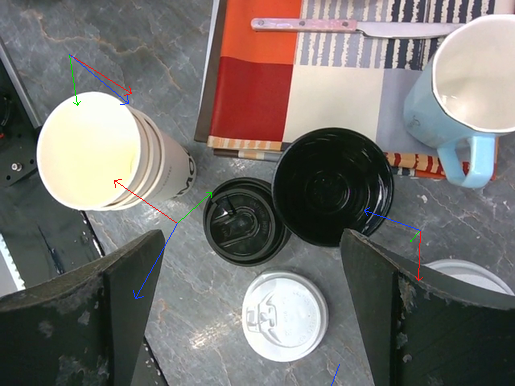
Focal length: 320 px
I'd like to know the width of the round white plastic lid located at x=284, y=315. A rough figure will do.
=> 88 mm
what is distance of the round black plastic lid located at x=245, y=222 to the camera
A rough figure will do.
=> 305 mm
